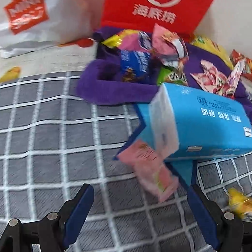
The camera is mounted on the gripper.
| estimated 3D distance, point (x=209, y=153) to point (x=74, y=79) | 22 centimeters |
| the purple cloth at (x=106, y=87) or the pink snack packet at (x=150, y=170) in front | the pink snack packet |
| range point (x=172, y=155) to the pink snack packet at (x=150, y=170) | 3 centimeters |
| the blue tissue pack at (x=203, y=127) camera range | 14 centimeters |
